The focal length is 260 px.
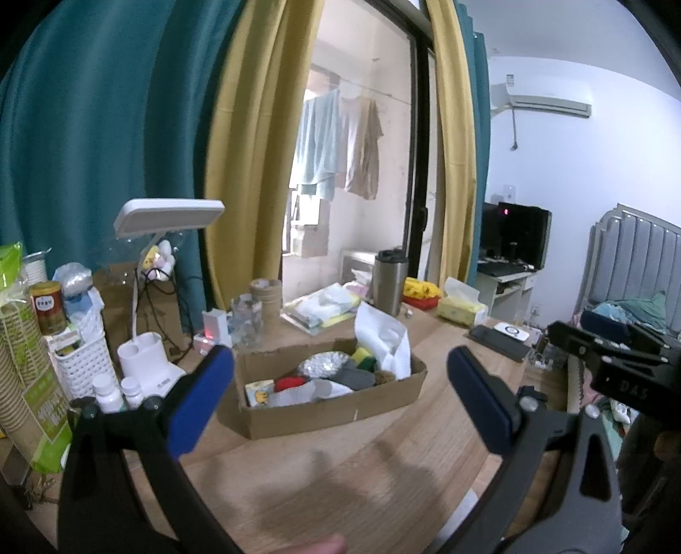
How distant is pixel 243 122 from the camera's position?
441mm

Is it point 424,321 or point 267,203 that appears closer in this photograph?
point 267,203

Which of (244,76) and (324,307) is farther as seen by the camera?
(324,307)

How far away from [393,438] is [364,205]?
5.497ft

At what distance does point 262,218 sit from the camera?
0.58 m

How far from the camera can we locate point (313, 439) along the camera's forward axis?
0.29 m

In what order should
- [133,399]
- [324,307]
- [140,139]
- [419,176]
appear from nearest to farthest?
1. [133,399]
2. [140,139]
3. [324,307]
4. [419,176]

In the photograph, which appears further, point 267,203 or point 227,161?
point 267,203

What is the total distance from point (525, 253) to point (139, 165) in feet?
7.00

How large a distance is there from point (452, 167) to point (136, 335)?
113.8 centimetres

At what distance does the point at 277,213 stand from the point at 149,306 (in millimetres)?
338

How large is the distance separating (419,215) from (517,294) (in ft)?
3.04

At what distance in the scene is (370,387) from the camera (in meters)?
0.31

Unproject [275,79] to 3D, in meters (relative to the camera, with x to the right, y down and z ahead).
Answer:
(-0.146, -0.450, 0.464)

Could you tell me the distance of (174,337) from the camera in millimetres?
408

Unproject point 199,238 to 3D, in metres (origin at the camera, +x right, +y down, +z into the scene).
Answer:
(-0.299, -0.080, 0.501)

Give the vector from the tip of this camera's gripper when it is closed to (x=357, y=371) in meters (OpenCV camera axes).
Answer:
(0.024, 0.086, 0.181)

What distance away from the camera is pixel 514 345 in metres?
0.49

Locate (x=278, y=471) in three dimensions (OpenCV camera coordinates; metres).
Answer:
(-0.070, 0.229, 0.236)

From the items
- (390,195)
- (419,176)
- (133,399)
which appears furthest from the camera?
(390,195)

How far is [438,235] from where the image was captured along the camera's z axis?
1.08 m

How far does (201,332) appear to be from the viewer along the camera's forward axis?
0.51 metres

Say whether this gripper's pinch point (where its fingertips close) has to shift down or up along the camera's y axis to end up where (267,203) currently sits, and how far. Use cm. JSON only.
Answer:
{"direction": "up", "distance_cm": 19.8}

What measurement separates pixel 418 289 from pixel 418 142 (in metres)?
0.86

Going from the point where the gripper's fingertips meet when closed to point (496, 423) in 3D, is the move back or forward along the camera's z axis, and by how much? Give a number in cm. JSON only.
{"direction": "back", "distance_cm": 6.8}

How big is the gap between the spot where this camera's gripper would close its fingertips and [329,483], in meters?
0.22

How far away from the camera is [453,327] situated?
62.1 cm
